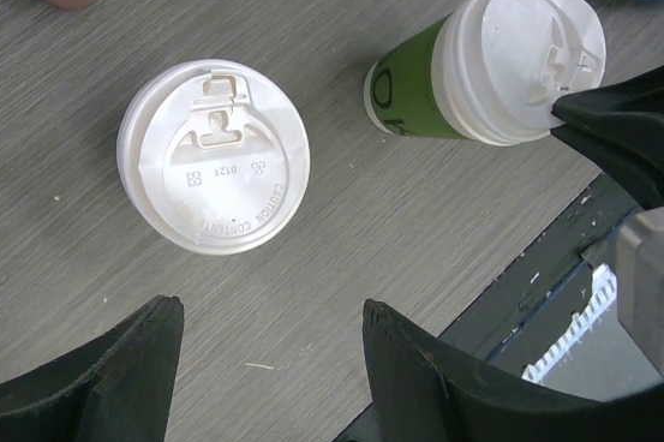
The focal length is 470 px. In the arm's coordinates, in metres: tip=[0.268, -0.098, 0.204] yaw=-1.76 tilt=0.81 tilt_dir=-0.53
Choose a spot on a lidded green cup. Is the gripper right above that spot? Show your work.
Lidded green cup: pixel (214, 155)
Spot straight below the gripper: (182, 240)
Gap right in the image ≈ -0.002 m
Gap up in the image ≈ 0.051 m
Image right, in the arm's axes = (cos(yaw), sin(yaw)) = (cos(-1.76), sin(-1.76)) = (-0.188, -0.982)
Image up, in the arm's axes = (-sin(yaw), cos(yaw)) = (0.982, -0.188)
Move = gap right · image right + gap up · image up = -0.002 · (-0.188, -0.982) + 0.051 · (0.982, -0.188) = (0.050, -0.008) m
Target = tip + move = (0.268, -0.098) + (0.050, -0.008) = (0.318, -0.106) m
Length of the move = √(0.050² + (-0.008)²) = 0.051 m
Lined up (within 0.02 m)? 0.051 ≥ 0.02, so no
